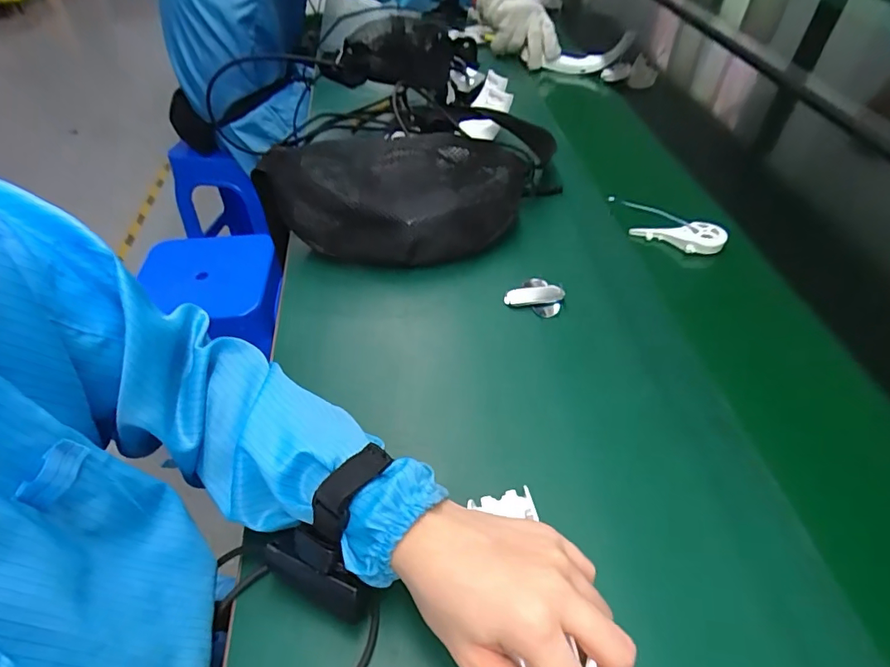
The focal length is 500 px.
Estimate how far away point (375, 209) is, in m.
0.540
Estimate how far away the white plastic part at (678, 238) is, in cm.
56.5
